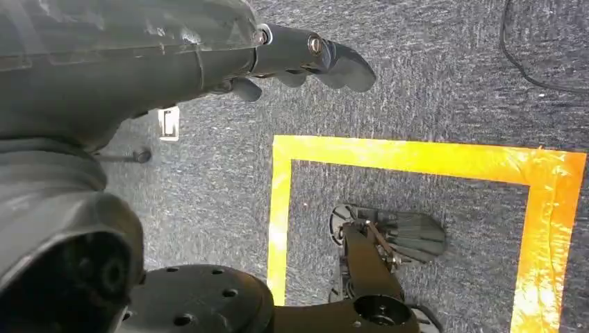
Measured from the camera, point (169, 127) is 41.5 in away.
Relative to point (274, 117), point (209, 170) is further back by 5.9 in.
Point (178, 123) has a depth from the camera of 40.2 in.
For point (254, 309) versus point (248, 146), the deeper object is point (248, 146).
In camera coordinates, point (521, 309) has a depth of 20.2 in.
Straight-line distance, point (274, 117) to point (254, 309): 26.0 in.
